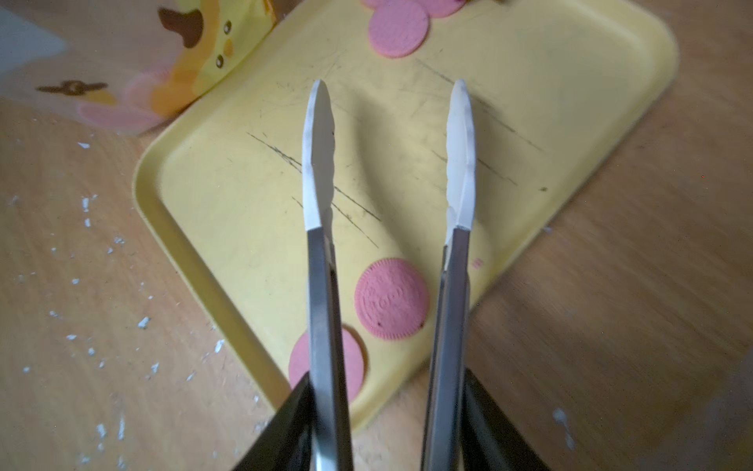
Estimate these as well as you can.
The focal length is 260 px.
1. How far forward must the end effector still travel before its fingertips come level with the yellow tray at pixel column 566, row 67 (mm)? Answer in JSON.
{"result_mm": 133}
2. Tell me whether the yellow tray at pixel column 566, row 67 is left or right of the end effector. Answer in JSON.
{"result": "right"}
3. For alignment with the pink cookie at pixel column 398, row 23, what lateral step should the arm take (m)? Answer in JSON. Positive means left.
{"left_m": -0.01}
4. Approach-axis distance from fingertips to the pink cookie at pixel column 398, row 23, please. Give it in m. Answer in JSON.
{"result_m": 0.17}
